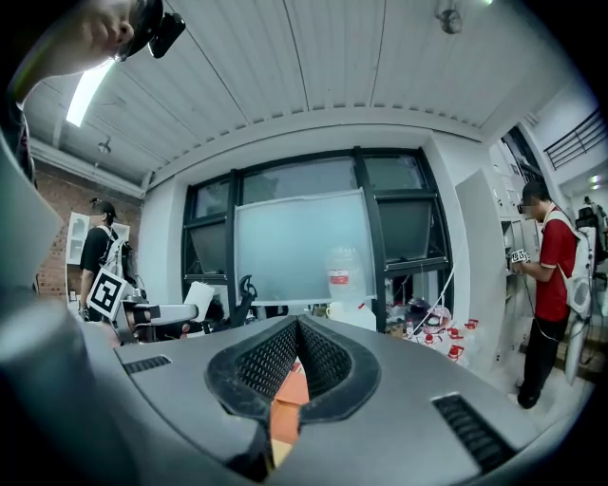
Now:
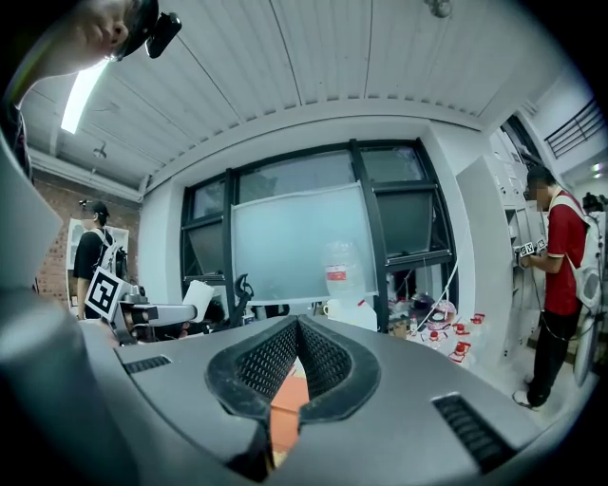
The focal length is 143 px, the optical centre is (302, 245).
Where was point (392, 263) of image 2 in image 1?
[391, 268]
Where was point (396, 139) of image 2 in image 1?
[399, 147]
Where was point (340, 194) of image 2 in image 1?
[342, 199]
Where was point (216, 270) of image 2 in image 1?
[217, 269]
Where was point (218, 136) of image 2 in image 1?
[224, 136]
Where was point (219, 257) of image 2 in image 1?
[221, 257]
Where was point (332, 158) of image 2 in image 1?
[335, 163]
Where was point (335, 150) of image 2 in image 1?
[339, 156]
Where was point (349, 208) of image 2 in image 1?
[351, 213]
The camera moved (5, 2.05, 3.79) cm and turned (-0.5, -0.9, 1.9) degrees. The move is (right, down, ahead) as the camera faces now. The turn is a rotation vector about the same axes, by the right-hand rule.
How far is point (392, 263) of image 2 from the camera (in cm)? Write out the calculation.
Match in image 1: (391, 268)
Lens distortion: too large to triangulate
Estimated depth ≈ 126.3 cm
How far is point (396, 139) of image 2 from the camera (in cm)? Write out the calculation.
Match in image 1: (399, 147)
Lens distortion: too large to triangulate
Estimated depth ≈ 138.8 cm
